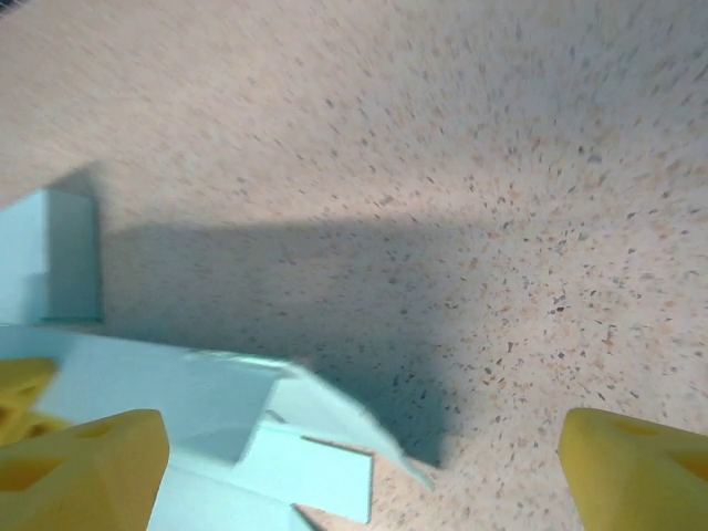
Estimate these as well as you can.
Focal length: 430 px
- From where the camera stands, is the surface at x=594, y=498 or the surface at x=227, y=196 closer? Tell me briefly.
- The surface at x=594, y=498 is nearer the lens.
- Which one is closer to the lens, the surface at x=364, y=496 or the surface at x=555, y=425, in this image? Tell me briefly.
- The surface at x=555, y=425.
- If I'm looking through this camera, how far away is the surface at x=678, y=30? I need it in m. Tell me briefly.
- Roughly 0.182 m.
- Find the depth of the surface at x=459, y=321. I need it in m. Tell me briefly.
- Around 0.211 m.
- distance from camera to the surface at x=303, y=433? I need it in m. Tell me briefly.
- Roughly 0.236 m from the viewpoint.
- What's the spatial distance between the surface at x=459, y=321 and the surface at x=678, y=30? I need it in m. Tell me briefly.
- I get 0.156 m.
